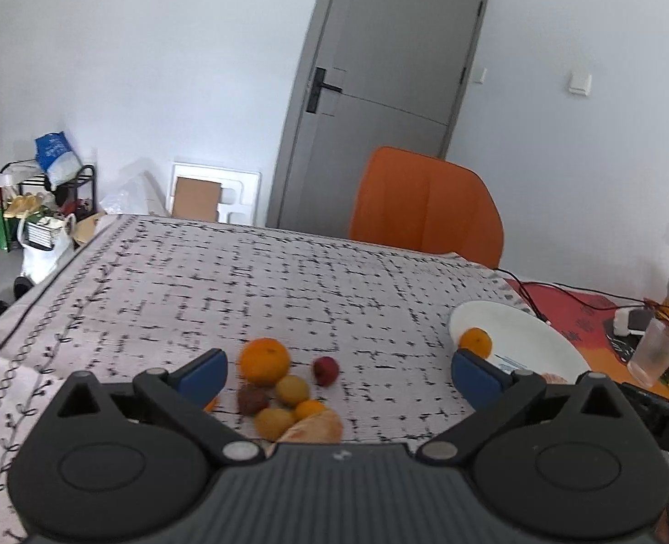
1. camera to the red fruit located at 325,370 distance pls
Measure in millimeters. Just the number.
279
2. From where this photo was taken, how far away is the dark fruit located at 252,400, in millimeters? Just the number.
232
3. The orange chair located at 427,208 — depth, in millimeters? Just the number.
886
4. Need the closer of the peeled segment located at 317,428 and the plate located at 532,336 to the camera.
peeled segment
